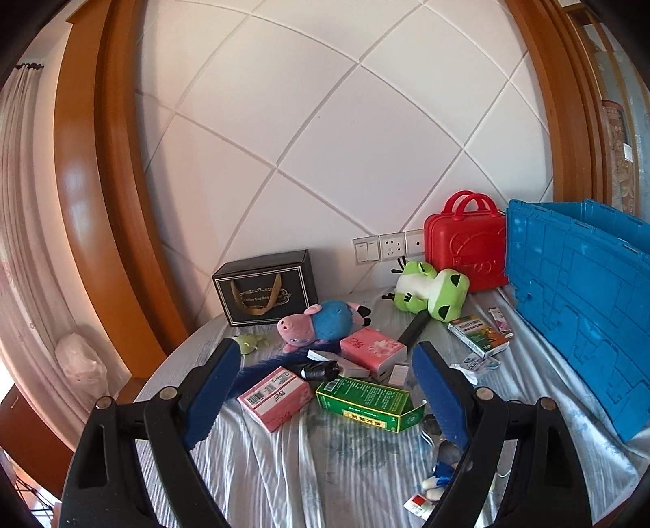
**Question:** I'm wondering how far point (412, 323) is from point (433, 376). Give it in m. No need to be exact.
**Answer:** around 0.51 m

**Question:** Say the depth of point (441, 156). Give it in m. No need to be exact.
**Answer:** around 0.65 m

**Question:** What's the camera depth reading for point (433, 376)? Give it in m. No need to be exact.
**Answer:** around 0.09 m

